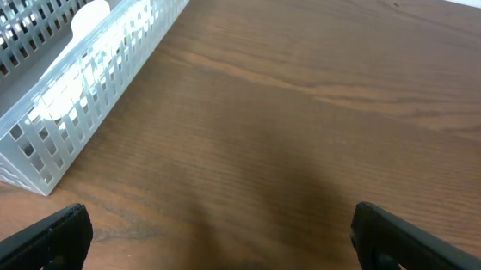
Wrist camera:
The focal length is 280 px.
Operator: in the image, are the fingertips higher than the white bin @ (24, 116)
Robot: No.
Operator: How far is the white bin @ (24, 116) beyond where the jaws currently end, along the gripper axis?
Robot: That'd be 0.072 m.
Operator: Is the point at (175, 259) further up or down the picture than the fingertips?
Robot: The point at (175, 259) is further down in the picture.
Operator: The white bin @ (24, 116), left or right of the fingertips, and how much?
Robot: Something like 0.109 m to the left.
